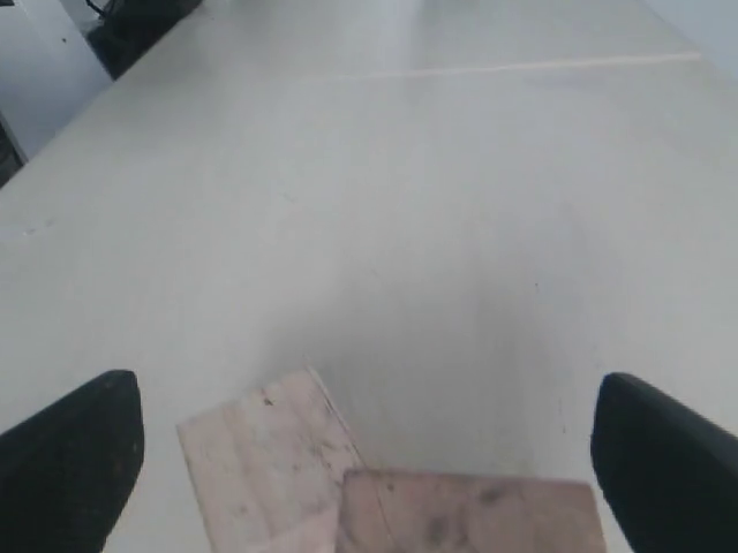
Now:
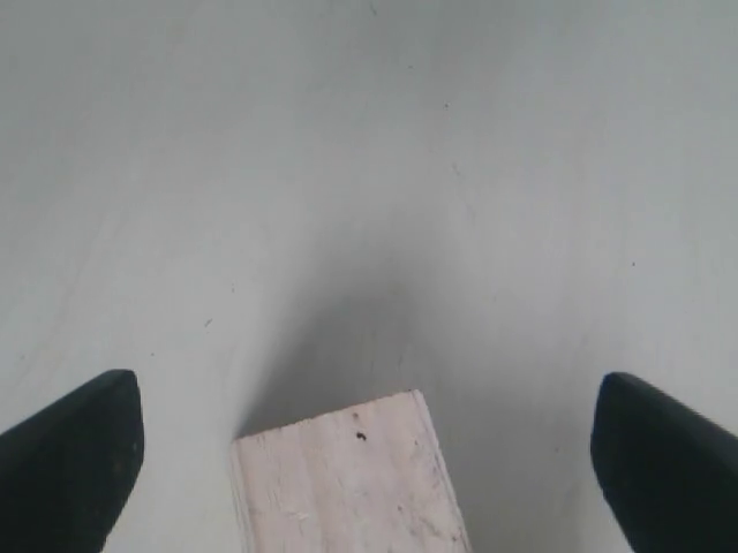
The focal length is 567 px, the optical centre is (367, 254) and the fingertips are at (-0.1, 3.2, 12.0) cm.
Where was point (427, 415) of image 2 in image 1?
[319, 379]
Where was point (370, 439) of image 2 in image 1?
[276, 403]
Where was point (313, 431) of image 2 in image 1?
[232, 408]
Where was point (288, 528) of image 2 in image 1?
[216, 468]
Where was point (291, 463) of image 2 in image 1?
[216, 430]
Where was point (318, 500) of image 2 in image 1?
[238, 447]
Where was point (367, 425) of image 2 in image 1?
[273, 396]
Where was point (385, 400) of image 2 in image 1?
[287, 378]
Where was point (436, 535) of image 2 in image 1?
[331, 448]
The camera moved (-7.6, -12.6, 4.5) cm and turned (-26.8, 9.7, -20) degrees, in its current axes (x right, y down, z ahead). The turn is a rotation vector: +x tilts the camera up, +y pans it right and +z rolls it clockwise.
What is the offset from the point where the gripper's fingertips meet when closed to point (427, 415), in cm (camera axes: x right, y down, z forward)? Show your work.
In image 1: (319, 379)
Lens distortion: small
Corrected for the turn = (319, 379) rotated by (26.8, -9.7, 20) degrees = (224, 70)
Shift in y = 70 - 415 = -345 px
Pixels from centre = 70 - 254 = -184 px
Depth = (focal length * move down - pixels from centre * move ahead) / shift = (567 * (-12.6) - (-184) * 4.5) / (-345) = (-7144.2 - (-828)) / (-345) = -6316.2 / (-345) = 18.3 cm
Right of the camera = (x - centre x) * depth / focal length = (427 - 367) * 18.3 / 567 = 1.9 cm
Down from the camera = (y - centre y) * depth / focal length = (415 - 254) * 18.3 / 567 = 5.2 cm
From the fingertips = (right, down, depth) - fingertips = (1.9, 5.2, 18.3) - (-0.1, 3.2, 12.0) = (2.0, 2.0, 6.3) cm
Is that point where the fingertips would close? no
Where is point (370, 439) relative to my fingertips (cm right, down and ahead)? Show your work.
In image 1: (276, 403)
Lens distortion: small
Corrected for the turn = (276, 403) rotated by (26.8, -9.7, 20) degrees = (173, 78)
Shift in y = 78 - 439 = -361 px
Pixels from centre = 78 - 254 = -176 px
Depth = (focal length * move down - pixels from centre * move ahead) / shift = (567 * (-12.6) - (-176) * 4.5) / (-361) = (-7144.2 - (-792)) / (-361) = -6352.2 / (-361) = 17.6 cm
Right of the camera = (x - centre x) * depth / focal length = (370 - 367) * 17.6 / 567 = 0.1 cm
Down from the camera = (y - centre y) * depth / focal length = (439 - 254) * 17.6 / 567 = 5.7 cm
From the fingertips = (right, down, depth) - fingertips = (0.1, 5.7, 17.6) - (-0.1, 3.2, 12.0) = (0.2, 2.5, 5.6) cm
Is that point where the fingertips would close? no
